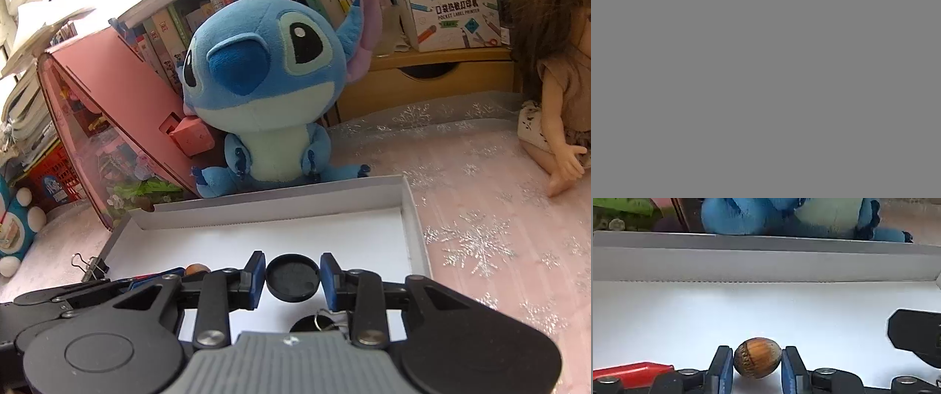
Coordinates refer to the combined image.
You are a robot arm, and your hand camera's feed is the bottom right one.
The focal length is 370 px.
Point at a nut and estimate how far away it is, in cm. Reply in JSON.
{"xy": [757, 358], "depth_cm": 15.8}
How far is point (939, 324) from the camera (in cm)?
13.9
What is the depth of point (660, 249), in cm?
20.5
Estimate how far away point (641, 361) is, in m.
0.173
